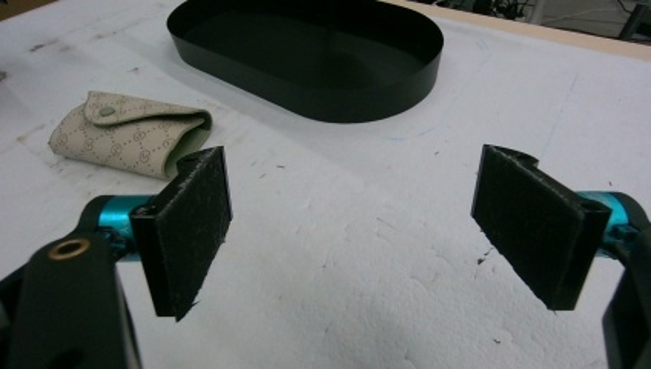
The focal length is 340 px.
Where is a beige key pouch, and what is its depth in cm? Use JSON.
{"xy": [132, 134], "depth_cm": 22.7}
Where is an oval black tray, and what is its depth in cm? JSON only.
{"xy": [335, 57], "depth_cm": 32.0}
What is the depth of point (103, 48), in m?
0.38
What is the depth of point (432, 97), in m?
0.27
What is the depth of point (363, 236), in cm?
18.7
